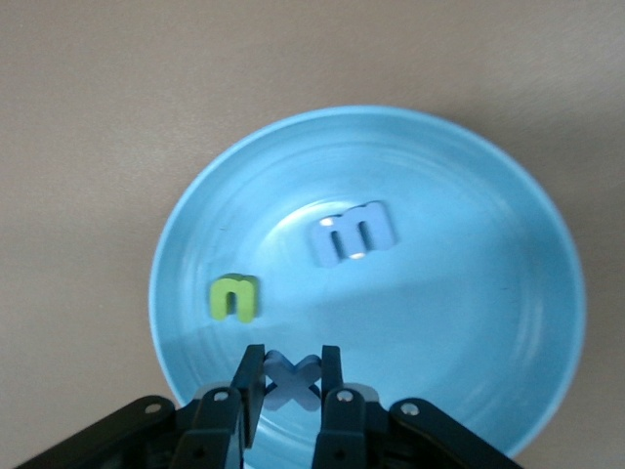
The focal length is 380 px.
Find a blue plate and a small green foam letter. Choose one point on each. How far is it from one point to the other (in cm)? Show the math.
Blue plate: at (461, 317), depth ≈ 19.2 cm
Small green foam letter: at (229, 287), depth ≈ 19.4 cm
Difference across the image ≈ 12.0 cm
Depth difference = 19.4 - 19.2 = 0.2 cm
Distance = √(difference across the image² + depth difference²) = √(12.0² + 0.2²) = 12.0 cm
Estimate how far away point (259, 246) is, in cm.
19.5
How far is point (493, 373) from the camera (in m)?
0.193
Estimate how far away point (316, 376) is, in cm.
15.4
